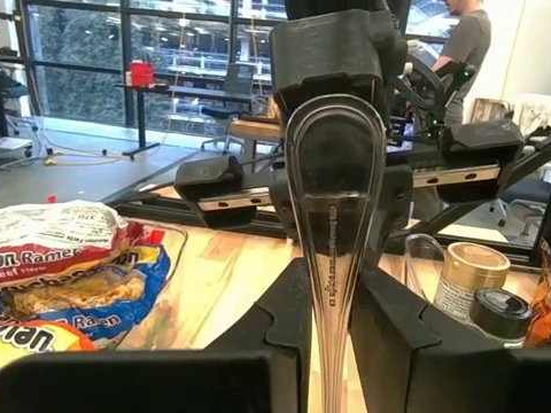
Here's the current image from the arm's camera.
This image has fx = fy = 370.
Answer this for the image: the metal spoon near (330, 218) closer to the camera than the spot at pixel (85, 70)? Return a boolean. True
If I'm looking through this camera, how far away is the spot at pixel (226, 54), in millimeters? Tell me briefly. The depth of the spot at pixel (226, 54) is 4329 millimeters.
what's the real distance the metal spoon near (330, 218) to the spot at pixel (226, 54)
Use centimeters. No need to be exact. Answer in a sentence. From the metal spoon near (330, 218) to the spot at pixel (226, 54) it is 462 centimeters.
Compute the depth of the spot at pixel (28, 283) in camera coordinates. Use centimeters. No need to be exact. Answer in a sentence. From the viewpoint of this photo, the spot at pixel (28, 283) is 26 centimeters away.
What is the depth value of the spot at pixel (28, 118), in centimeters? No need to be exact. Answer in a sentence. Looking through the camera, the spot at pixel (28, 118) is about 449 centimeters away.
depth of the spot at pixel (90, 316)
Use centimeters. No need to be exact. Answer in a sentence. Measured from the camera, the spot at pixel (90, 316) is 26 centimeters away.
